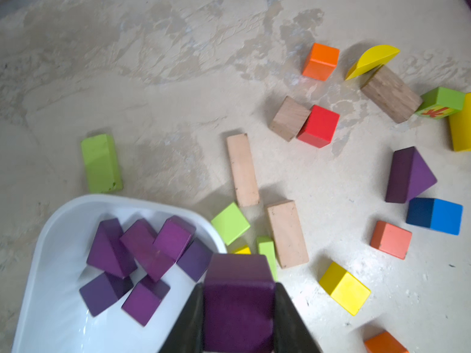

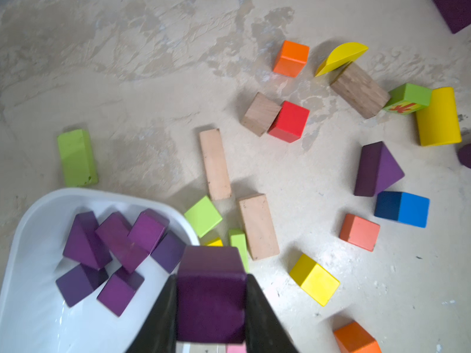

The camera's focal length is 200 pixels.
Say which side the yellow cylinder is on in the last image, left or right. right
